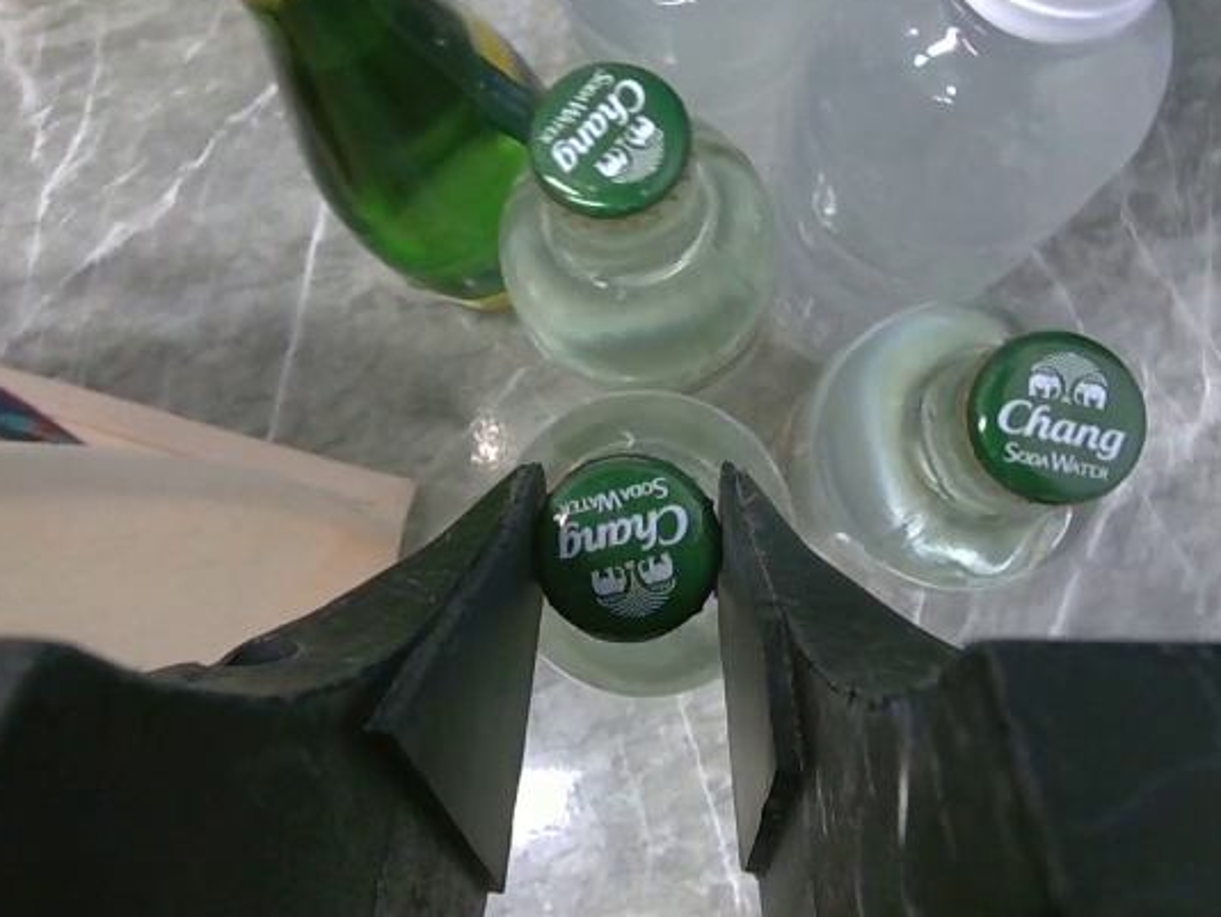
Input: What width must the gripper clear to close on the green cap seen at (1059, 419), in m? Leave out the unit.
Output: 0.026
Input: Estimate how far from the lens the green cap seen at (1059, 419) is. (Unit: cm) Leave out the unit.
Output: 13.4
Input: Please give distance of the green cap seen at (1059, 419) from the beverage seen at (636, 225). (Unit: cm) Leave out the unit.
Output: 7.3
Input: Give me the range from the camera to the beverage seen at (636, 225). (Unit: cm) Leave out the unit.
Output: 14.9
